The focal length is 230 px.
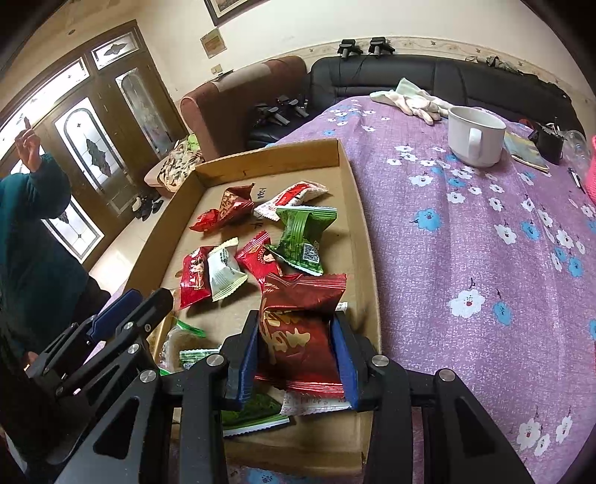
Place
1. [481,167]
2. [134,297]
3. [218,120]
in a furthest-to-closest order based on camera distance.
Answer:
[218,120] > [481,167] > [134,297]

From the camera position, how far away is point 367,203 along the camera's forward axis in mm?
212

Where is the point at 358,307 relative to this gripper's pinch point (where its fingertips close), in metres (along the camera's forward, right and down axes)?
(0.015, 0.042, -0.003)

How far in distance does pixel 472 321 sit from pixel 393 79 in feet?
4.52

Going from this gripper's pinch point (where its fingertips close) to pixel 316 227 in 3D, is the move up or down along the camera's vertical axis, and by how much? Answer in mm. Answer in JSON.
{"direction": "up", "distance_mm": 59}

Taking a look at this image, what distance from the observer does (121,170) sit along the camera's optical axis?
2.10 meters

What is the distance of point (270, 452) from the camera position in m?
0.10

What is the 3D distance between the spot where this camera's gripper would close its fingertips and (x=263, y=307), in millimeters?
29

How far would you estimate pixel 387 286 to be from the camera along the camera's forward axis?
0.15 m

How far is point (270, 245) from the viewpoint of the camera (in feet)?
0.58

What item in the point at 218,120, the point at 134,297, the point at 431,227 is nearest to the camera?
the point at 134,297

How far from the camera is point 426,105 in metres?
0.29

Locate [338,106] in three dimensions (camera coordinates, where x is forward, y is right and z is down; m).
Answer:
(0.442, 0.102, -0.350)

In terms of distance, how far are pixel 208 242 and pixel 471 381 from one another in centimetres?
26.0

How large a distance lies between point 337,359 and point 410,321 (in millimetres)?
70

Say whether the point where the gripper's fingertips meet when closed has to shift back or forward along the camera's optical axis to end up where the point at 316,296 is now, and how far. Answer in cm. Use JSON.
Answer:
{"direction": "back", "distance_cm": 2.1}

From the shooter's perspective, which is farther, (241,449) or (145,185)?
(145,185)

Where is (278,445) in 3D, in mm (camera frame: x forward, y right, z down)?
(103, -10, 114)

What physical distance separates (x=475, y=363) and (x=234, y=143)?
54.00 inches

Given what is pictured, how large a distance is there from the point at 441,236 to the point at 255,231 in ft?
0.57

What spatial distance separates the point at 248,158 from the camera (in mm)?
276

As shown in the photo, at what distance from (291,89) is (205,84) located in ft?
1.98

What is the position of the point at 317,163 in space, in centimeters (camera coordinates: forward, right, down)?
(27.2, 2.9, -11.8)

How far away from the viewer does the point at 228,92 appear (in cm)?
97.0

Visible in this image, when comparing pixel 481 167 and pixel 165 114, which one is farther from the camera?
pixel 165 114

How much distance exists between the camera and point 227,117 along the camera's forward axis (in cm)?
104.8

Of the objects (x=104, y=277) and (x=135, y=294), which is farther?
(x=104, y=277)
